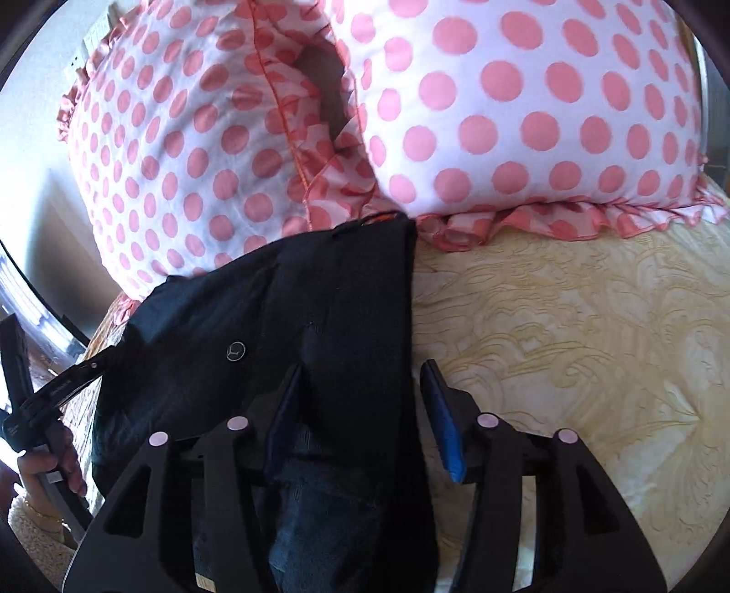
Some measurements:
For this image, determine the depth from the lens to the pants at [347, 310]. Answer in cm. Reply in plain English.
Around 14.1 cm.
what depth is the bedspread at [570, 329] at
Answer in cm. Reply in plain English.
The depth is 12.7 cm.
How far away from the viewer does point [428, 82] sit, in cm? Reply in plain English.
It's about 14.4 cm away.
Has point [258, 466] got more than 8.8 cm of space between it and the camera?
No
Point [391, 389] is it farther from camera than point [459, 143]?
No
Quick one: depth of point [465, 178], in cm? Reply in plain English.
Roughly 18.0 cm.
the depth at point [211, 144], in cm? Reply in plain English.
20.4 cm.
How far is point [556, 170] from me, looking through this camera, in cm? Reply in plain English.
It's 15.0 cm away.
